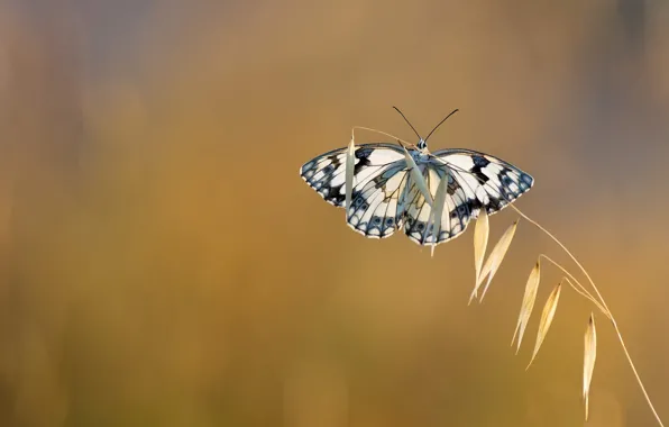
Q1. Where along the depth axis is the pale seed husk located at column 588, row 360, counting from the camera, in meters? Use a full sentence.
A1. The camera is separated from the pale seed husk located at column 588, row 360 by 0.191 m.

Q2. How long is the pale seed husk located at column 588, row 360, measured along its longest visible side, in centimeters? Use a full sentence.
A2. Taking its longest dimension, the pale seed husk located at column 588, row 360 measures about 2.3 cm.

